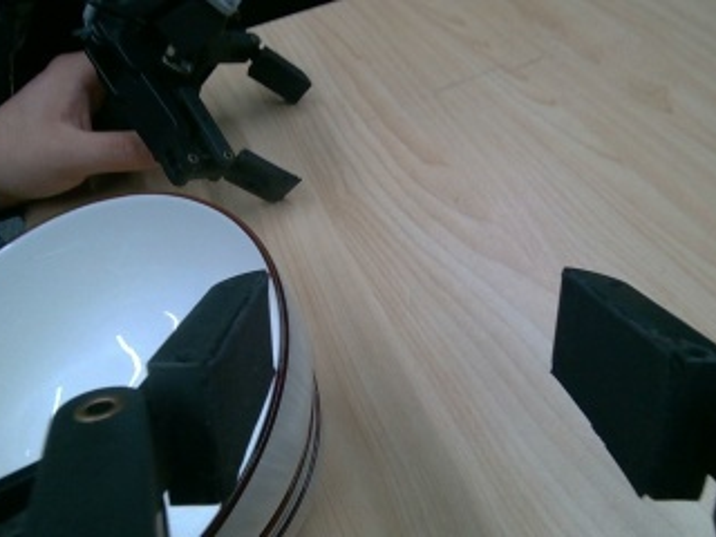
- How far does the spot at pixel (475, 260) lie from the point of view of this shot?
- 26.8 cm.
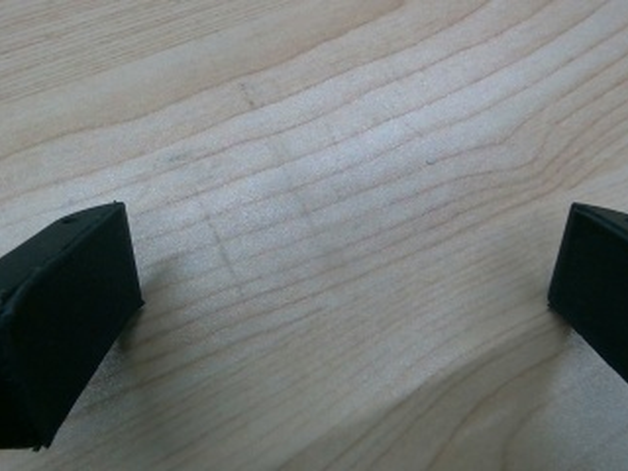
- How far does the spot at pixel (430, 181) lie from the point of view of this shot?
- 12.0 cm.
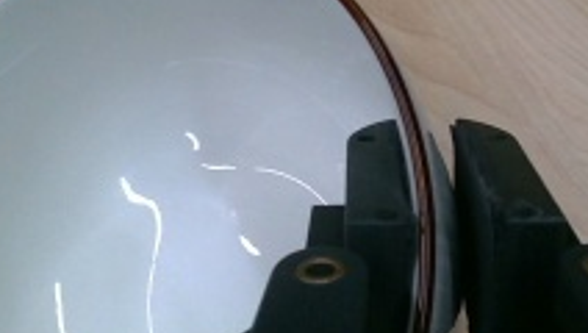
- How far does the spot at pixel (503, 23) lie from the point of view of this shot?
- 29.1 cm.
